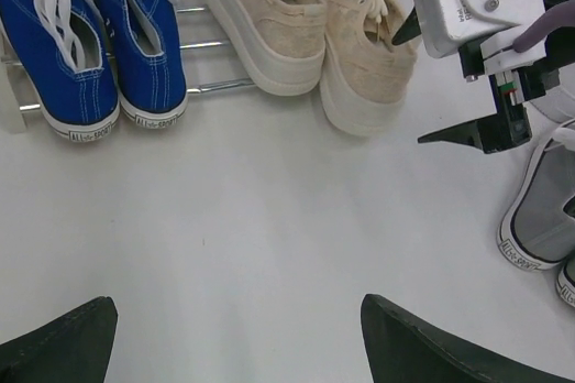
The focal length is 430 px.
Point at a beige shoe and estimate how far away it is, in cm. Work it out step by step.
Position in the image: (366, 75)
Endpoints: (324, 62), (416, 57)
Size in pixels = sqrt((416 - 324)**2 + (62 - 57)**2) = 92 px
True size ~ 9.8 cm
Depth = focal length * true size / size in pixels = 430 * 9.8 / 92 = 45.8 cm
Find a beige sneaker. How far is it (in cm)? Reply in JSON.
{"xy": [274, 25], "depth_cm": 41.3}
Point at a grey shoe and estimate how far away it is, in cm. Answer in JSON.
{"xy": [540, 228], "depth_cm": 42.8}
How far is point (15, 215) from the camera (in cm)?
38.6
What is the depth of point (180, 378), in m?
0.35
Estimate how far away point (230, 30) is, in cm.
46.8
